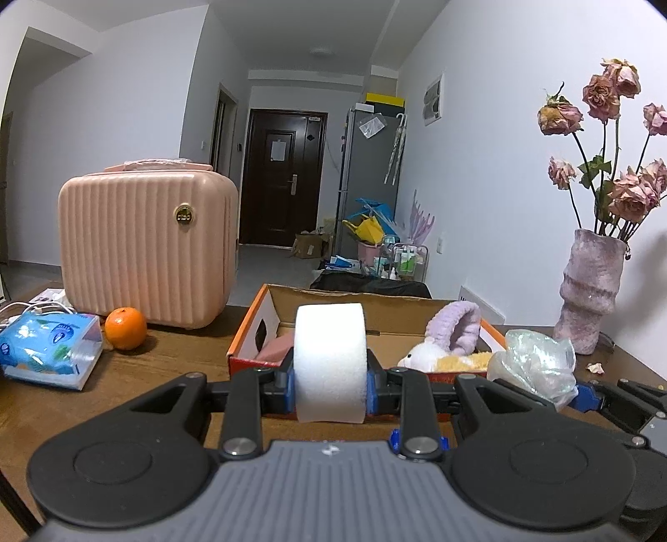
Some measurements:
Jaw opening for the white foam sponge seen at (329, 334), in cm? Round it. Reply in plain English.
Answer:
The real-world width of the white foam sponge seen at (329, 334) is close to 3 cm.
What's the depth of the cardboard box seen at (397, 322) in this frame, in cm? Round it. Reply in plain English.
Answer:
The distance between the lens and the cardboard box seen at (397, 322) is 51 cm.
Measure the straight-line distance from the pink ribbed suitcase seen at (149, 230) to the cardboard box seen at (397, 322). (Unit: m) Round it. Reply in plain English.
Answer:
The pink ribbed suitcase seen at (149, 230) and the cardboard box seen at (397, 322) sit about 0.41 m from each other.
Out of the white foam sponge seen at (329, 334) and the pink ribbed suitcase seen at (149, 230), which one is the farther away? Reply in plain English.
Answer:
Of the pair the white foam sponge seen at (329, 334) and the pink ribbed suitcase seen at (149, 230), the one farther out is the pink ribbed suitcase.
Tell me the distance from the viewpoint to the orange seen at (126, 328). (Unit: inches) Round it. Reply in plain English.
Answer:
From the lens, the orange seen at (126, 328) is about 14 in away.
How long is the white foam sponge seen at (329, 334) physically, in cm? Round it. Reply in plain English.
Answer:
The longest visible dimension of the white foam sponge seen at (329, 334) is 5 cm.
